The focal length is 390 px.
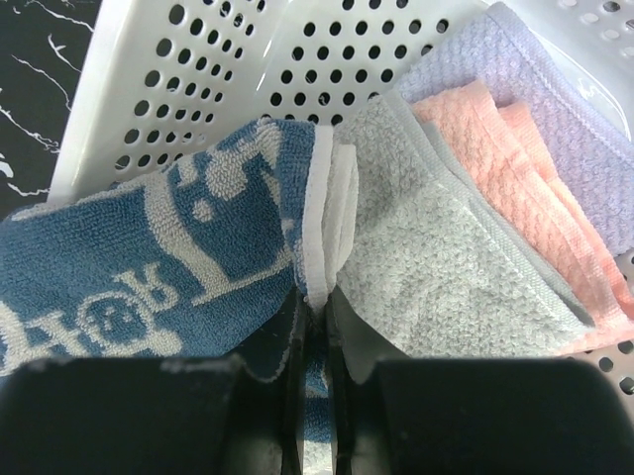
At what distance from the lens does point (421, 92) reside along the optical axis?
0.568 feet

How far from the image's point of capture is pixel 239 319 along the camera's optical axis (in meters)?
0.149

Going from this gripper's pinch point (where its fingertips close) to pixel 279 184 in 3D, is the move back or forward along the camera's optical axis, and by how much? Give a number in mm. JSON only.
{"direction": "back", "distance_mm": 26}

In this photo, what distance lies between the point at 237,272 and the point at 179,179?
0.037 meters

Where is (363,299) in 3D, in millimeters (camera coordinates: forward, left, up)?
(171, -18, -25)

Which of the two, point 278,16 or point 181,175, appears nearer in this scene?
point 181,175

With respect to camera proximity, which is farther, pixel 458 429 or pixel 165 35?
pixel 165 35

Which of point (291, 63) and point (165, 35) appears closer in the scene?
point (165, 35)

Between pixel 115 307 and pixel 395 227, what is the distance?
0.109 metres

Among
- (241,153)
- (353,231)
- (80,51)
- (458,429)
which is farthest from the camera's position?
(80,51)

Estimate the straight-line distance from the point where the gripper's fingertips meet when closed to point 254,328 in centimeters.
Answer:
2.8

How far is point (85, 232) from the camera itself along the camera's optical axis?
0.127m

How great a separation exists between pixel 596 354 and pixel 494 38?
0.484 feet

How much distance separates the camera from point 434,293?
6.51 inches

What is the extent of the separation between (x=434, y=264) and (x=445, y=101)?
6.7cm

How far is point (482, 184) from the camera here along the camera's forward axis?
17.1 cm

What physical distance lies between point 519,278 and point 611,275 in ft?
0.187

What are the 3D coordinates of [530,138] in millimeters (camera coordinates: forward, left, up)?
(155, -84, 42)

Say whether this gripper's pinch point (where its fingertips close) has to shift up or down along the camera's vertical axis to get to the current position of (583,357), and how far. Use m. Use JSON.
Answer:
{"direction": "down", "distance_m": 0.035}

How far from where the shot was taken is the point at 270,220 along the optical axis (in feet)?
0.430

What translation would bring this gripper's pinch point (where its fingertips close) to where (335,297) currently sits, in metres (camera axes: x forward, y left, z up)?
(-0.023, -0.006, 0.001)

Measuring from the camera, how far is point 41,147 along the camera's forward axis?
227 mm

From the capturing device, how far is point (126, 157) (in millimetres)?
154

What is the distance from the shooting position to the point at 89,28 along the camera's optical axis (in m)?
0.200

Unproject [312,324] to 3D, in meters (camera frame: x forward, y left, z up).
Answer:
(0.124, 0.003, -0.026)

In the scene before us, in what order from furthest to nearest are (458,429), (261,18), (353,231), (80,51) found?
(80,51) → (261,18) → (353,231) → (458,429)

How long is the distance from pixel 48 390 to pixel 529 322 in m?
0.164
